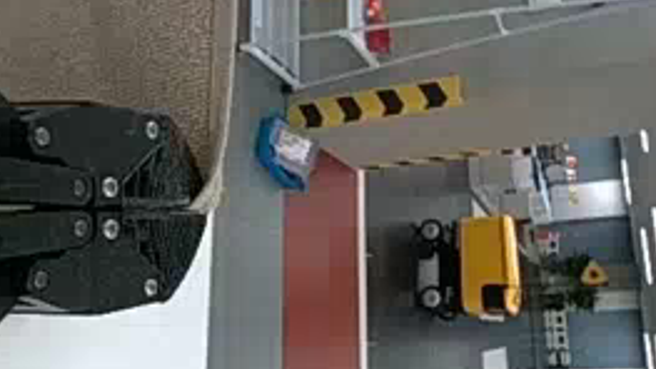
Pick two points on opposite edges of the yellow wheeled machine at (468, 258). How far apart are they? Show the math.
Real span: about 73.7 cm
Endpoints: (468, 218), (468, 315)
Span in the image = 315 - 218 = 97 px
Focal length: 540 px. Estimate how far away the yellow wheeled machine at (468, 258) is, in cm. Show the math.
Distance from the camera = focal length * real span / span in the image = 540 * 73.7 / 97 = 410.3 cm
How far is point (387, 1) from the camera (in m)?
2.412
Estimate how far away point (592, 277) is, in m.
13.796
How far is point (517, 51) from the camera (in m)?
2.141
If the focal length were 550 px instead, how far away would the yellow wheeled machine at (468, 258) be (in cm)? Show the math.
Distance from the camera = focal length * real span / span in the image = 550 * 73.7 / 97 = 417.9 cm
